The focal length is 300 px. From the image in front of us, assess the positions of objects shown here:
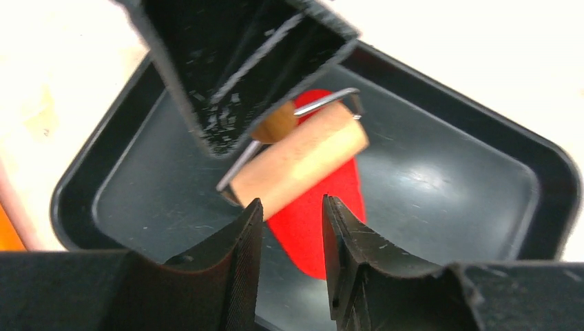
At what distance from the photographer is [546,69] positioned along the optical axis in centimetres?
26.3

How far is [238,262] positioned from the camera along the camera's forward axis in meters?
0.075

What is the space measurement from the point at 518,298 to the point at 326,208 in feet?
0.321

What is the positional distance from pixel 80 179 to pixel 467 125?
1.021ft

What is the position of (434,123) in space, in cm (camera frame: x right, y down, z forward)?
(11.6, -3.5, 25.1)

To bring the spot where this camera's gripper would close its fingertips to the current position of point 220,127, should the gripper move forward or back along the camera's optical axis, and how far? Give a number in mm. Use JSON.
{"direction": "back", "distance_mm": 32}

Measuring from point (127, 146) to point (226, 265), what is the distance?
212mm

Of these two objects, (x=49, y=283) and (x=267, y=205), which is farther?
(x=267, y=205)

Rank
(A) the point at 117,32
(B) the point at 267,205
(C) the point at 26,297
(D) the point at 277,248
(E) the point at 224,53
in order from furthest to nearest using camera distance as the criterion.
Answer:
(A) the point at 117,32 > (D) the point at 277,248 > (B) the point at 267,205 > (E) the point at 224,53 > (C) the point at 26,297

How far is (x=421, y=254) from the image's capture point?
23.3cm

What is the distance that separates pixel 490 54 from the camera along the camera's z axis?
0.866 feet

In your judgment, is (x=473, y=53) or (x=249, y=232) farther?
(x=473, y=53)

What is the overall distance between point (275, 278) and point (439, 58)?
233 millimetres

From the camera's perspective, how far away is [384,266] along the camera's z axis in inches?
2.61

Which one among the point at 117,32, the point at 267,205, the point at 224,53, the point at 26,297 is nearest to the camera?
the point at 26,297

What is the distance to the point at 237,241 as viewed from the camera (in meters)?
0.088

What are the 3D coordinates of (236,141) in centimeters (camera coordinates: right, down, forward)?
(-2.6, -1.0, 12.8)

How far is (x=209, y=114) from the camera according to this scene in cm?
10.9

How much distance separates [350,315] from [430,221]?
18.5cm

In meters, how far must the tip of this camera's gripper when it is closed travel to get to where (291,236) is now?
0.086

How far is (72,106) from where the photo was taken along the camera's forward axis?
24.2 cm

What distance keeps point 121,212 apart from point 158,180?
37mm

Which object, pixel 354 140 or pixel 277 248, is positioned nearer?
pixel 354 140

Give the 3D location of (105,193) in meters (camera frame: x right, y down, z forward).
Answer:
(-0.151, 0.022, 0.232)

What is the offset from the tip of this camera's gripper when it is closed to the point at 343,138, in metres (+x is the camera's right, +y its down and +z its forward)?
(0.031, -0.038, 0.051)

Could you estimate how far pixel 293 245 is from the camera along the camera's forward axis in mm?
227

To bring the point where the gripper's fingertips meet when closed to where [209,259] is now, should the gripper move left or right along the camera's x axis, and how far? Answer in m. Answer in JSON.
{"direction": "left", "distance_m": 0.022}
